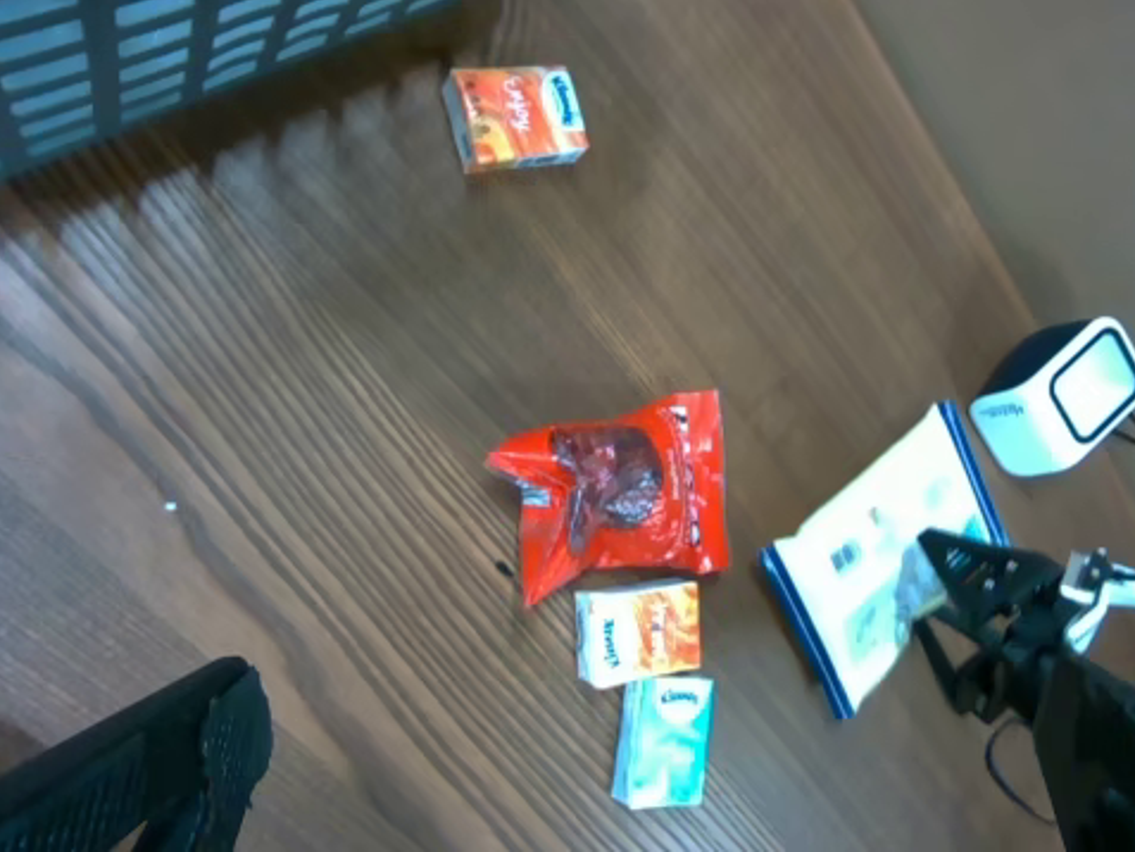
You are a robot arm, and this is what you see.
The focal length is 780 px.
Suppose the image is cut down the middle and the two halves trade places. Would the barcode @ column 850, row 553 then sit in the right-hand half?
no
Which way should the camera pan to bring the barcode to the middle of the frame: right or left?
right
